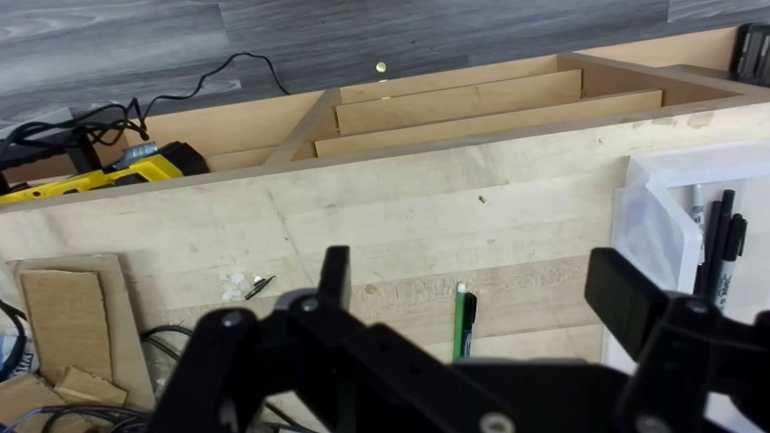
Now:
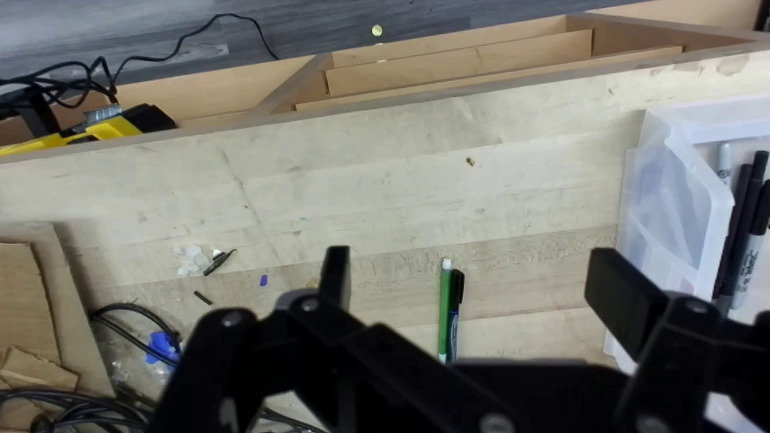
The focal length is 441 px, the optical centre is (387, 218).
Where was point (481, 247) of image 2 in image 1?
[491, 273]
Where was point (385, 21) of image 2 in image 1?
[389, 58]
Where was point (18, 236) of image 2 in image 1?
[84, 266]
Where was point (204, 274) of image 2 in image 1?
[246, 298]
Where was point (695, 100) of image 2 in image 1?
[671, 148]
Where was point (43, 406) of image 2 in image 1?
[92, 421]
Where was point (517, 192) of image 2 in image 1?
[522, 225]
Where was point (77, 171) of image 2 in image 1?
[140, 208]
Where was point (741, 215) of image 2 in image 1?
[714, 244]
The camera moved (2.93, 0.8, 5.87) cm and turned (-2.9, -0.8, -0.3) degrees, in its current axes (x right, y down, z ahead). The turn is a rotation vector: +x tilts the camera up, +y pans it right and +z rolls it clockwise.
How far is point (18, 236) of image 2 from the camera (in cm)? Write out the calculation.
In image 1: (84, 266)
Lens distortion: small
Corrected for the turn = (84, 266) rotated by (2.9, 0.8, 0.3) degrees = (94, 242)
Disparity in x = 94 - 18 = 76 px
Pixels from centre = 94 - 387 = -293 px
Depth = (focal length * move right - pixels from centre * move ahead) / disparity = (441 * 2.93 - (-293) * 5.87) / 76 = (1292.13 - (-1719.91)) / 76 = 3012.04 / 76 = 39.6 cm
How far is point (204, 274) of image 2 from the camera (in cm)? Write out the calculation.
In image 1: (246, 298)
Lens distortion: small
Corrected for the turn = (246, 298) rotated by (2.9, 0.8, 0.3) degrees = (253, 274)
Disparity in x = 253 - 204 = 49 px
Pixels from centre = 253 - 387 = -134 px
Depth = (focal length * move right - pixels from centre * move ahead) / disparity = (441 * 2.93 - (-134) * 5.87) / 49 = (1292.13 - (-786.58)) / 49 = 2078.71 / 49 = 42.4 cm
